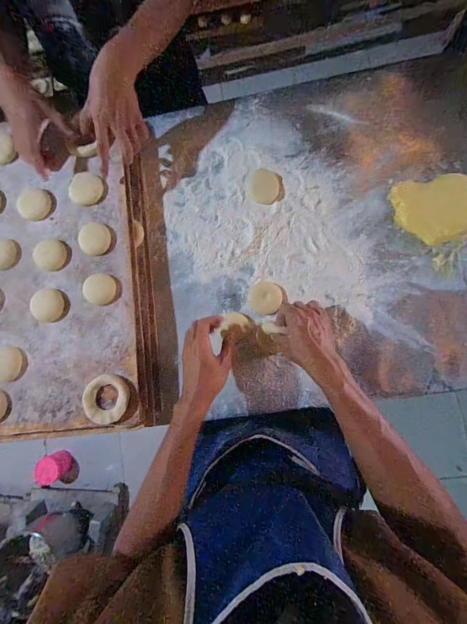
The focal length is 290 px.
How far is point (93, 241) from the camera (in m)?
0.510
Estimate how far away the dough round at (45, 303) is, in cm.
50.7
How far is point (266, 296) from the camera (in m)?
0.527
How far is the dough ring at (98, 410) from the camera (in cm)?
47.2
